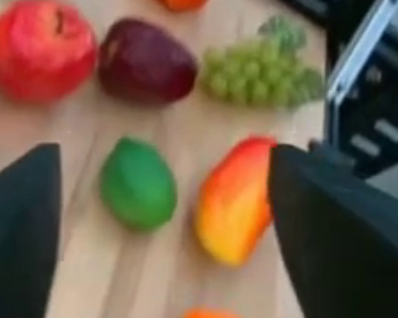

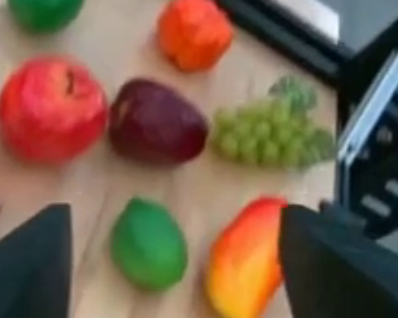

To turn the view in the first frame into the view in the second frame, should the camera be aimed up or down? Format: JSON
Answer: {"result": "up"}
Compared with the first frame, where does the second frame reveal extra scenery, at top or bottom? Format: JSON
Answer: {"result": "top"}
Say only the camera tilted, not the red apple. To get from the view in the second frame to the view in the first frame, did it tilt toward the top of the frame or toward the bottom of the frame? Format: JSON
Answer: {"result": "toward the bottom of the frame"}
